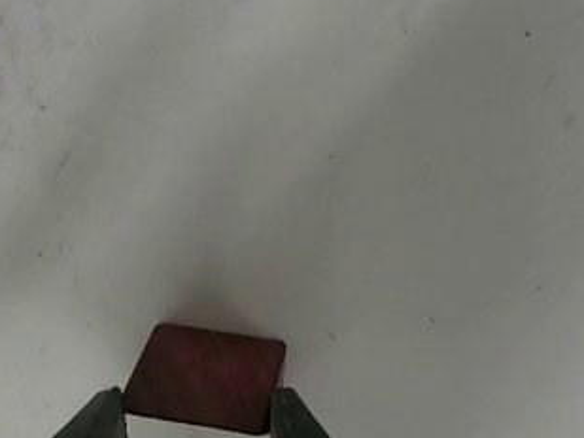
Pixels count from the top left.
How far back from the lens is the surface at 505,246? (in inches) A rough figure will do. About 6 inches.
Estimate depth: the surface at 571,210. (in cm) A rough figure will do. About 14 centimetres.
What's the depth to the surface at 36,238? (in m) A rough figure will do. About 0.16 metres.
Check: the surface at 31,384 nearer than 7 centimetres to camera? No.
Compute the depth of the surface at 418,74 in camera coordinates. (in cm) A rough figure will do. About 13 centimetres.
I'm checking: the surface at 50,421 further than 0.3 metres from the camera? No.
